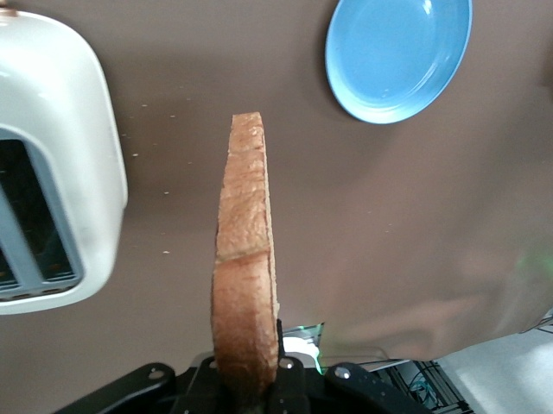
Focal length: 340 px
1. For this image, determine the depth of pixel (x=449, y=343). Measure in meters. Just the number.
0.963
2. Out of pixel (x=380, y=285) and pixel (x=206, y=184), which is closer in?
pixel (x=206, y=184)
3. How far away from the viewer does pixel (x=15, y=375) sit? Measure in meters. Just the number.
0.538
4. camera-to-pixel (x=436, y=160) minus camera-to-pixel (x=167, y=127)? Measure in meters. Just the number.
0.163
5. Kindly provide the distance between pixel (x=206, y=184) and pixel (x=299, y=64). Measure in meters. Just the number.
0.196
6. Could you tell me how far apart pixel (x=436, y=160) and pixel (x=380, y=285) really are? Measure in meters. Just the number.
0.284
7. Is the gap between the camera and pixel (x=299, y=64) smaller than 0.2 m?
No
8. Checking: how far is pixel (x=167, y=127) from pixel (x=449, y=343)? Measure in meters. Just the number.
0.973
